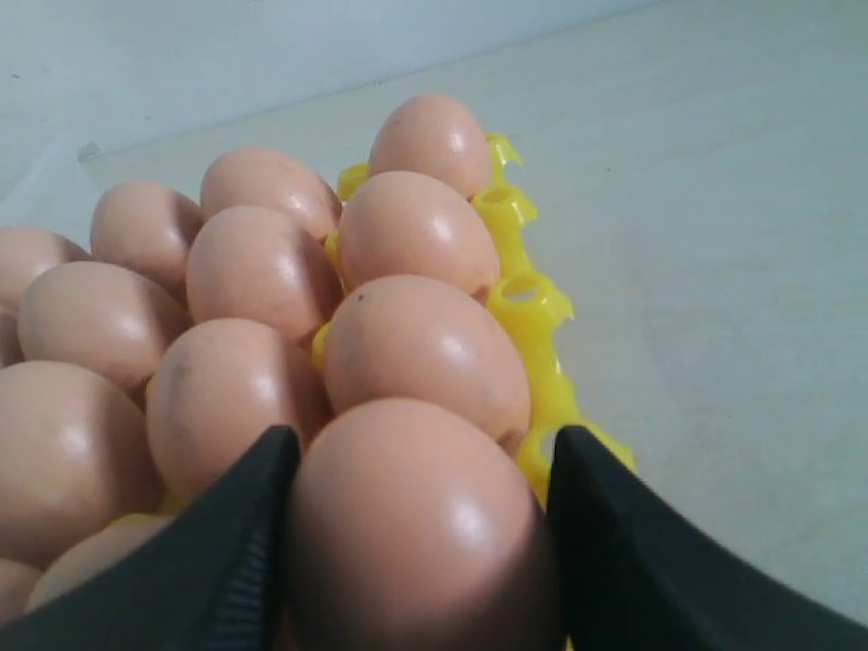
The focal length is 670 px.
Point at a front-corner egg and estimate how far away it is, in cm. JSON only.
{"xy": [422, 530], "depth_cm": 8.7}
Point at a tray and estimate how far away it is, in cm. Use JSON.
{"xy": [522, 290], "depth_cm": 15.9}
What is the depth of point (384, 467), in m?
0.09
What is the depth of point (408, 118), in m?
0.20
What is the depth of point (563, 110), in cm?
31.0
